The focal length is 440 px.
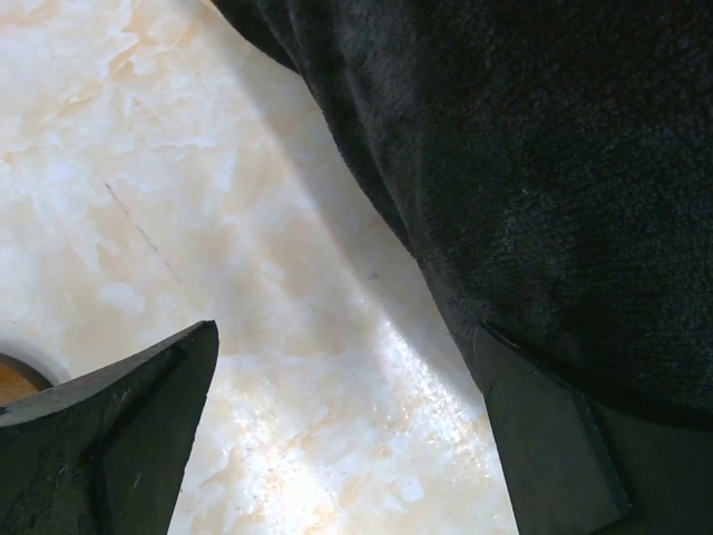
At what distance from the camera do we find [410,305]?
0.812ft

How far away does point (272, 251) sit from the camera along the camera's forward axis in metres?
0.241

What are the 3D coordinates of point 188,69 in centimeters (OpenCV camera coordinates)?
(-9.4, -11.2, 24.2)

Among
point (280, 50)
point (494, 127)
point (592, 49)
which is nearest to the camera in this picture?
point (592, 49)

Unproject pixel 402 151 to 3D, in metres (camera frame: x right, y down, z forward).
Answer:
(0.015, -0.039, 0.142)

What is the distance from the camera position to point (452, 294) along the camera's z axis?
0.511ft

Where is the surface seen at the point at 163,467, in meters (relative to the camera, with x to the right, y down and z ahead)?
(-0.046, 0.046, 0.102)

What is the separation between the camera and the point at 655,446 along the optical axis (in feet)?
0.195

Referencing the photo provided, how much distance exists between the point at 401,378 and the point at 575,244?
16.3 centimetres

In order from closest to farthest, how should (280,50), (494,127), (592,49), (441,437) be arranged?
(592,49), (494,127), (280,50), (441,437)

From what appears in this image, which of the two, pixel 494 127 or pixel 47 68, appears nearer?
pixel 494 127

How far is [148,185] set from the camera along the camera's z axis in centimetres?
23.5

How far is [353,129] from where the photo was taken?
17.6 cm

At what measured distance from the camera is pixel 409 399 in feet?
0.800

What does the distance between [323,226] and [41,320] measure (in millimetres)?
155

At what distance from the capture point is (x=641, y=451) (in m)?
0.063

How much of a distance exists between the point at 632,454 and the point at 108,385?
90 mm

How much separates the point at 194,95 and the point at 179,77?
13mm

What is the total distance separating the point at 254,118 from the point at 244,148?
0.060ft

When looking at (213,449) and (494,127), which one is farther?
(213,449)

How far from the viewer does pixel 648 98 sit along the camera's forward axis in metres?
0.074

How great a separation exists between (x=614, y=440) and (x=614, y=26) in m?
0.068

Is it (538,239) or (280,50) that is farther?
(280,50)
